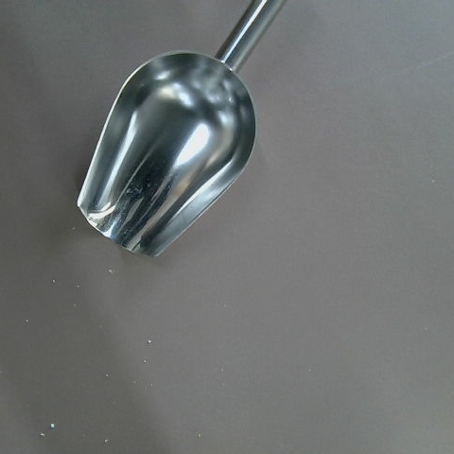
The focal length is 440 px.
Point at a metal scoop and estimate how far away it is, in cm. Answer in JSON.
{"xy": [176, 142], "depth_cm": 30.2}
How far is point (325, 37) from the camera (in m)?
0.324
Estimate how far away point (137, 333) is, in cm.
34.0
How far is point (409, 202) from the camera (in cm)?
33.7
